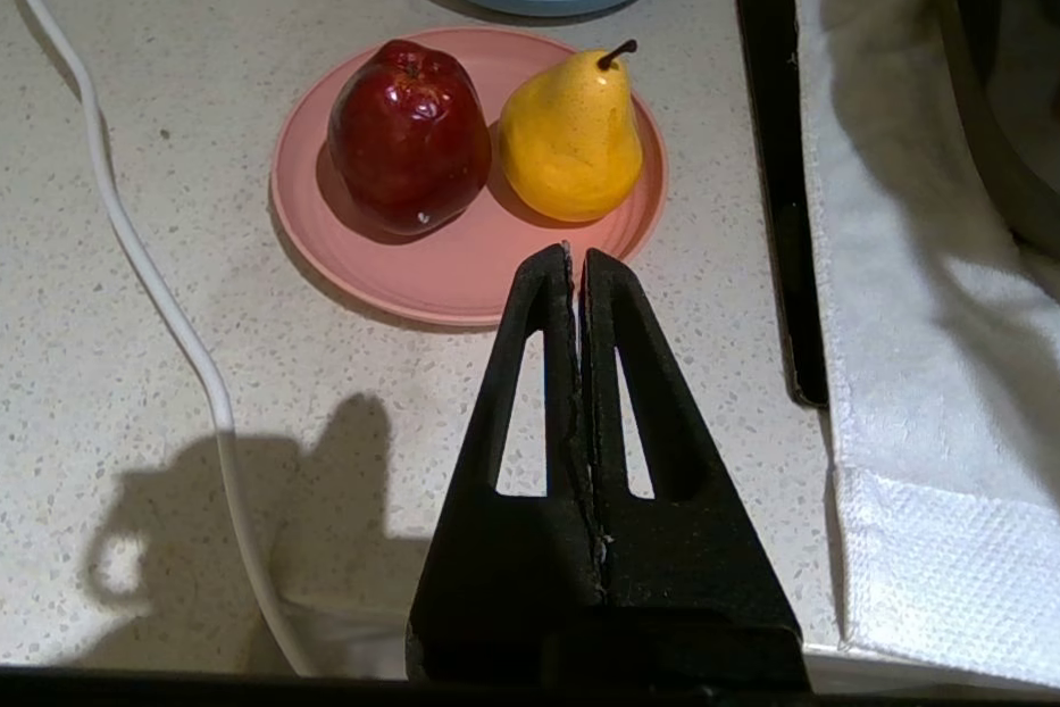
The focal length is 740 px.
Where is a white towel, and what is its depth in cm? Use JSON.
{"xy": [1025, 381], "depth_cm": 33.8}
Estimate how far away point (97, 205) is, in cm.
38.2
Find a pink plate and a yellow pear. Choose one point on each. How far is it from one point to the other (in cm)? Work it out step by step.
Pink plate: at (434, 279), depth ≈ 36.2 cm
Yellow pear: at (566, 125), depth ≈ 33.2 cm
Difference in the image plane ≈ 9.1 cm
Depth difference = 36.2 − 33.2 = 3.0 cm
Total distance = √(difference in the image plane² + depth difference²) = √(9.1² + 3.0²) = 9.6 cm
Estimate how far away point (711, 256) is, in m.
0.383
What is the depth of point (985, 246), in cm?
37.8
